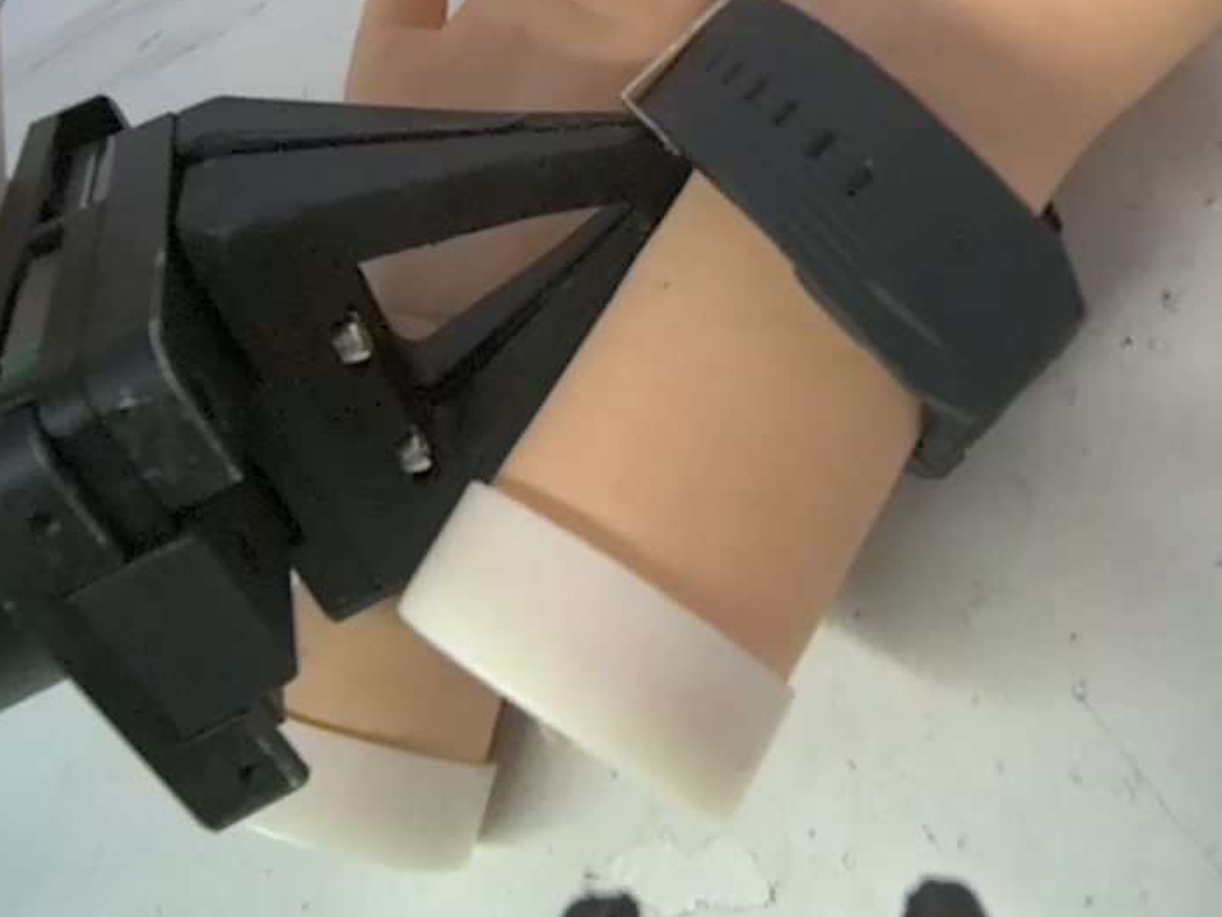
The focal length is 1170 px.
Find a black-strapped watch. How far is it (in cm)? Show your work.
Position in the image: (921, 253)
Opposite edges: (720, 5), (1019, 391)
Apparent size = √((1019 - 720)² + (391 - 5)²) = 488 px
Actual size ≈ 6.2 cm
Depth = focal length × actual size / apparent size = 1170 × 6.2 / 488 = 14.9 cm
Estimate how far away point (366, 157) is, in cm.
16.7
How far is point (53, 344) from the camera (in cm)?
13.3
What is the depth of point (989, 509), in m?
0.186
